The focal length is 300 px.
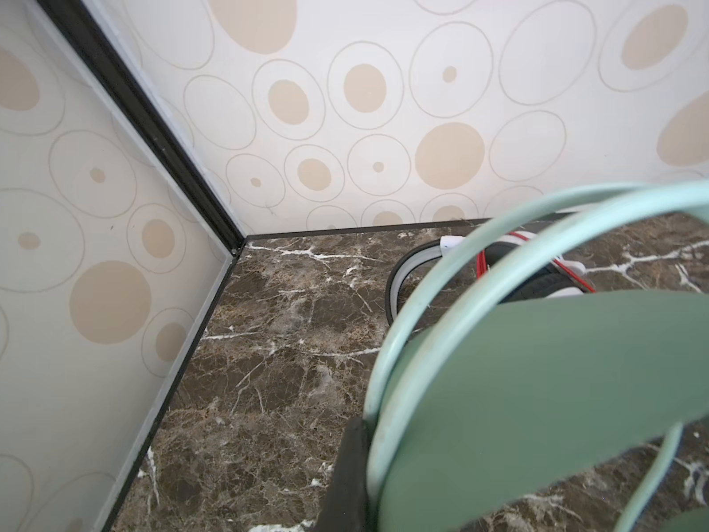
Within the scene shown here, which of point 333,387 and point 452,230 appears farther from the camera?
point 452,230

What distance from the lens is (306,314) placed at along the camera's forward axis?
1.503ft

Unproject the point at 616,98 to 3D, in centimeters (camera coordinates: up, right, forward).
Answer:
(20.1, 33.6, 35.9)

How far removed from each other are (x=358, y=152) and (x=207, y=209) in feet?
0.977

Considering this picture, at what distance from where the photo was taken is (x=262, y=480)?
33.6 cm

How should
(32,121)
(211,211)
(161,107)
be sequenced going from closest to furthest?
(32,121) < (161,107) < (211,211)

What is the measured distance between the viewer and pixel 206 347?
0.465 metres

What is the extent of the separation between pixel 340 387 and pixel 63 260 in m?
0.360

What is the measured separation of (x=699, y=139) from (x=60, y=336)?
2.770 feet

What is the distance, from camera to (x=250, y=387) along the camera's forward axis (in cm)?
40.8

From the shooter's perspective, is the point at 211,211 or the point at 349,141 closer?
the point at 349,141

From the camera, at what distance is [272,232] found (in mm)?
625

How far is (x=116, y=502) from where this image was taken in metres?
0.374

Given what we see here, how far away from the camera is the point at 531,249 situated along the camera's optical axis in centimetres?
6.4

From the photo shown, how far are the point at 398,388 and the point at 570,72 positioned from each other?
0.454 m

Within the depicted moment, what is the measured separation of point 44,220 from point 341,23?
40.0cm

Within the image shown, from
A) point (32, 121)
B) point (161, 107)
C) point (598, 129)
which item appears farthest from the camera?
point (161, 107)

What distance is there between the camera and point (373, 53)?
1.215ft

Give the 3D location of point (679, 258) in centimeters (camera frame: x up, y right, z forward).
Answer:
(0.9, 42.9, 36.5)

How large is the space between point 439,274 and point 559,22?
39.8 cm

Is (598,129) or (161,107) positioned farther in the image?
(161,107)

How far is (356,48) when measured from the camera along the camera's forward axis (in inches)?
14.53

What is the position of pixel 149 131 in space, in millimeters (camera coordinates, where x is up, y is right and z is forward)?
(186, -302, 461)
